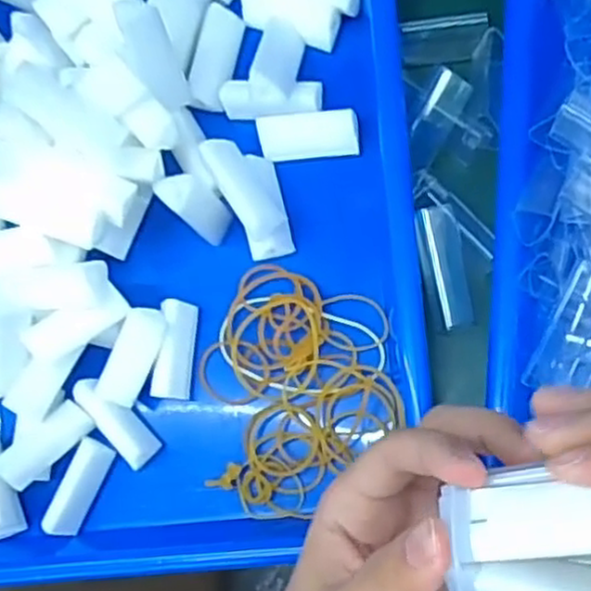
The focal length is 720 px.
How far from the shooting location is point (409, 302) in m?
0.311

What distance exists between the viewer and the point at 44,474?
14.07 inches

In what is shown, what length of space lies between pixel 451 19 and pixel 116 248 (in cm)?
19.5

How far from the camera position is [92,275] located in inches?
13.17

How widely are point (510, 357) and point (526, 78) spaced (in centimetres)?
11.9

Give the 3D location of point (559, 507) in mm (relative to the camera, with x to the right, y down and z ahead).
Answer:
(71, 57, 179)

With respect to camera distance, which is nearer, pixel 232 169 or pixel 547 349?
pixel 547 349

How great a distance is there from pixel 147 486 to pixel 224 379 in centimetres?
6.5

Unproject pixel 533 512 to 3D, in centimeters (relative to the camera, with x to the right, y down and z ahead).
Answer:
(6.4, 5.8, 18.0)

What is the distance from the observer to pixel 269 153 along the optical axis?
1.194ft

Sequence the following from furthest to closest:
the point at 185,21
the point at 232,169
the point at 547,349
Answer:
the point at 185,21, the point at 232,169, the point at 547,349

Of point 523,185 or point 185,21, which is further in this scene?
point 185,21

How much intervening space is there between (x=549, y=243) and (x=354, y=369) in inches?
3.99

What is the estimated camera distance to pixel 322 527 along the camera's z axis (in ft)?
0.777

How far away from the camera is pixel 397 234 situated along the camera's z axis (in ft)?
1.050

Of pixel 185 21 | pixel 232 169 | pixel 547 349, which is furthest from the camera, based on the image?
pixel 185 21

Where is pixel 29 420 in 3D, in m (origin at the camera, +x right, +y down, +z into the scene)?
(-0.121, 0.061, 0.353)

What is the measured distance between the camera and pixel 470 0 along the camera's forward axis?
36.9 centimetres

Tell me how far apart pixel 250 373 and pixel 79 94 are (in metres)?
0.135

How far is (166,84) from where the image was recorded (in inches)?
13.93

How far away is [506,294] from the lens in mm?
299

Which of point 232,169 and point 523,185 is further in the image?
point 232,169
